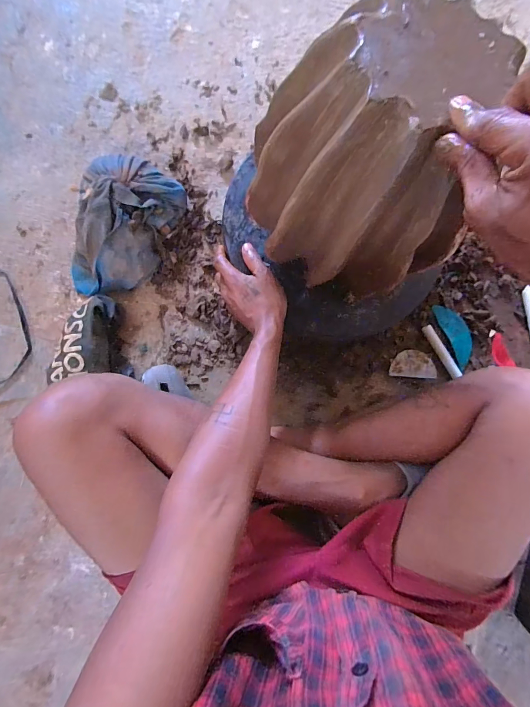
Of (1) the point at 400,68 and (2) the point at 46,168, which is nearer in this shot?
(1) the point at 400,68

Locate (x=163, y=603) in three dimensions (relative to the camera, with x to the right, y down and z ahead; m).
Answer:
(-0.070, 0.172, 0.245)

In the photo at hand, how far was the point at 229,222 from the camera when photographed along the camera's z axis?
53.5 centimetres

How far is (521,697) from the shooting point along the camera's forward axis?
0.565m

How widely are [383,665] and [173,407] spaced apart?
0.977 feet

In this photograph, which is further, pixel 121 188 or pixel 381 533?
pixel 121 188

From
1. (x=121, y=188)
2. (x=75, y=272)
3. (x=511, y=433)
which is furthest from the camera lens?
(x=75, y=272)

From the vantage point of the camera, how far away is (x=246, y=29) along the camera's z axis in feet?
2.223

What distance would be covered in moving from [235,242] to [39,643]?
2.221 ft

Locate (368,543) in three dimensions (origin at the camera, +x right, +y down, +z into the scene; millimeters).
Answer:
(135, 247, 462)

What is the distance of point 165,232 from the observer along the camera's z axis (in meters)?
0.588

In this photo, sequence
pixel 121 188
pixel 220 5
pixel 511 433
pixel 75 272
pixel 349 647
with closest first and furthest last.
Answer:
pixel 349 647
pixel 511 433
pixel 121 188
pixel 75 272
pixel 220 5

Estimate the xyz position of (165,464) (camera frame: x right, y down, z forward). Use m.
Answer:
(-0.107, 0.120, 0.385)

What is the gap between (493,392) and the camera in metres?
0.475

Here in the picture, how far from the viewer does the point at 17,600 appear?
54.6cm

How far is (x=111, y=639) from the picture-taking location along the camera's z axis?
0.235 meters

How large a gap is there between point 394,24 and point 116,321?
1.618 ft

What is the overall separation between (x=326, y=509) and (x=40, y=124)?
0.793m

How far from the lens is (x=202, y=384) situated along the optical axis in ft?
1.951

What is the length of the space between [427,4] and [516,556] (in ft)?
1.895

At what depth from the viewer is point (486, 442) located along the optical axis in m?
0.464

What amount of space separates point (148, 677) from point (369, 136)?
39.3 centimetres

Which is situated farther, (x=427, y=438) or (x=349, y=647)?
(x=427, y=438)
